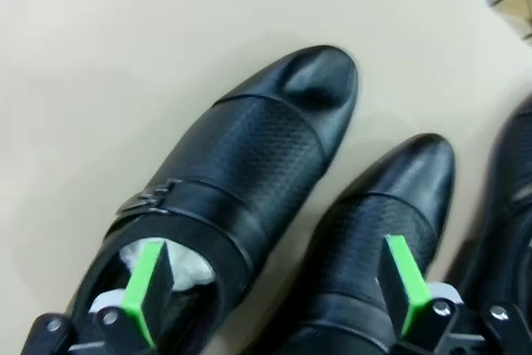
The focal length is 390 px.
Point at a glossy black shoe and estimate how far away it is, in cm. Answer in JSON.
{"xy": [240, 174], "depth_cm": 20.7}
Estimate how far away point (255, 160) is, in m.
0.216
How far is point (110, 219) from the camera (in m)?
0.252
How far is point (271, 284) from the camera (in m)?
0.263
